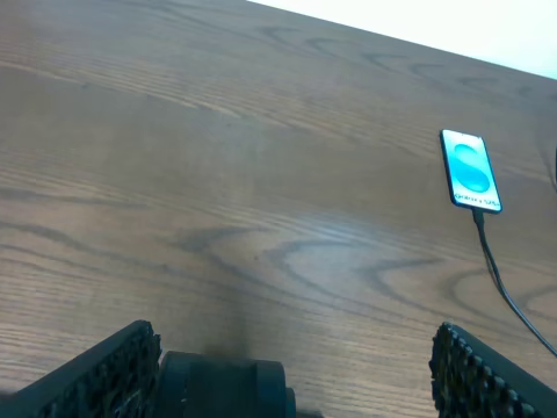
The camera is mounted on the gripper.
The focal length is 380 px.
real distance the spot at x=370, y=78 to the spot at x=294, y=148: 243 mm.
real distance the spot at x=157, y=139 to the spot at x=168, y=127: 28 mm.
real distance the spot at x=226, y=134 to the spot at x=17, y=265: 278 mm.
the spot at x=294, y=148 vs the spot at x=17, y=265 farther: The spot at x=294, y=148.
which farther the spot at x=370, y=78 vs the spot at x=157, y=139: The spot at x=370, y=78.
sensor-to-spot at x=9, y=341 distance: 331 mm.
